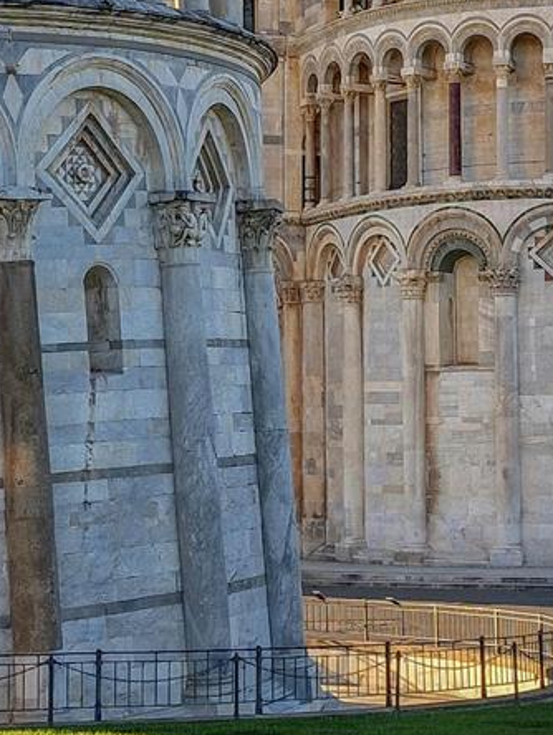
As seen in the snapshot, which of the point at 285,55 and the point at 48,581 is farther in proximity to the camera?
the point at 285,55

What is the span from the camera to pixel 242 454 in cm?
3037

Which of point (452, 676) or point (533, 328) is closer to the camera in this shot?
point (452, 676)

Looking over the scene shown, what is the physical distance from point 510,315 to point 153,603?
24030mm

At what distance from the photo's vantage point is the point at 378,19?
53018 mm

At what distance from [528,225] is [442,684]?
67.8 feet

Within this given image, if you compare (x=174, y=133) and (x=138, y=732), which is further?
(x=174, y=133)

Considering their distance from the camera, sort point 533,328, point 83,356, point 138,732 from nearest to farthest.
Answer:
point 138,732 → point 83,356 → point 533,328

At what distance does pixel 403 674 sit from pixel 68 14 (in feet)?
35.7

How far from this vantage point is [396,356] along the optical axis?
52810mm

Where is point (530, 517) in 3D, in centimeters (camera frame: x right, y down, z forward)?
(554, 326, 5060)

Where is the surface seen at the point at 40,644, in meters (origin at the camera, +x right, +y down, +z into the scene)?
(-2.67, 3.14, 26.18)

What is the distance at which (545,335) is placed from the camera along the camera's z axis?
50.8 m

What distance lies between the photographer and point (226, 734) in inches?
894

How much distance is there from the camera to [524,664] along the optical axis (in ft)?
102

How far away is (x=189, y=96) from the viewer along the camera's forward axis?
2901 cm

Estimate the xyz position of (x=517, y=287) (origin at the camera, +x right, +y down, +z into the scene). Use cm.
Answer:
(531, -177, 5092)

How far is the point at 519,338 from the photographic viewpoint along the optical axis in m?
50.9

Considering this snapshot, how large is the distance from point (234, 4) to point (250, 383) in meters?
5.24

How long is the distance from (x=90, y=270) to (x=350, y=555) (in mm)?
25715

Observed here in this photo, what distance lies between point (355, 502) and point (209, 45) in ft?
82.9

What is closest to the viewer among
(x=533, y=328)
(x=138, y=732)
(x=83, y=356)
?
(x=138, y=732)

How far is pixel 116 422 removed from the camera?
2798 cm
